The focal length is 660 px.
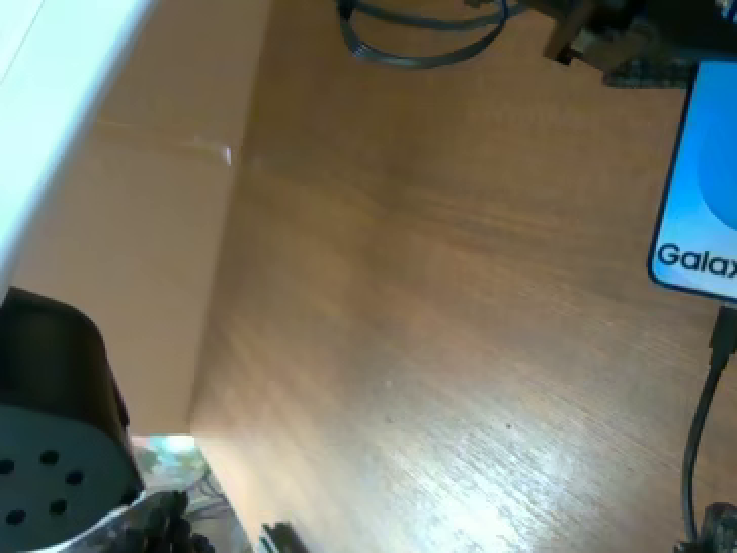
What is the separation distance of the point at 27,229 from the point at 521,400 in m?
0.274

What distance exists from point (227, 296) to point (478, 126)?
0.507m

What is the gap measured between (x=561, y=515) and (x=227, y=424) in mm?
545

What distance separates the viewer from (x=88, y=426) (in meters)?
0.239

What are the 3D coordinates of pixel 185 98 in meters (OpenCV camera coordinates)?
(-0.230, -0.227, 0.878)

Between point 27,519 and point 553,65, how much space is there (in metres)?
0.358

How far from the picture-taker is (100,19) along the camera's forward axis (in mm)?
202

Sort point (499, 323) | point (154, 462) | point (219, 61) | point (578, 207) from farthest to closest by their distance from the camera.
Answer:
point (154, 462)
point (219, 61)
point (499, 323)
point (578, 207)

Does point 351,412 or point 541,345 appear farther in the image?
point 351,412

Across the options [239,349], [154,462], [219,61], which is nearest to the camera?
[239,349]

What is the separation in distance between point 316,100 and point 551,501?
1.639 feet

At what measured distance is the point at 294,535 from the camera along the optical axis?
0.625m

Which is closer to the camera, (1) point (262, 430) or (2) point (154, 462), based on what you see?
(1) point (262, 430)

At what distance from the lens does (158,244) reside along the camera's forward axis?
0.905 metres

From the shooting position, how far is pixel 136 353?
0.929 meters

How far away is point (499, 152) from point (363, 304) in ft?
0.628

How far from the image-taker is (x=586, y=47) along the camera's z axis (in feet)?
0.806

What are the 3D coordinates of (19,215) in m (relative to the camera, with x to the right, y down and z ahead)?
(-0.105, -0.018, 0.214)

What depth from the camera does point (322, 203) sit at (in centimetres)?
66.7

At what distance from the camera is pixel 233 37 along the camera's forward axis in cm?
88.4

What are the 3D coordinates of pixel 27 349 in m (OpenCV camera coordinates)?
(-0.124, 0.027, 0.257)

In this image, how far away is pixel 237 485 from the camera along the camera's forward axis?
0.765 meters

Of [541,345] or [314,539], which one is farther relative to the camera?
[314,539]
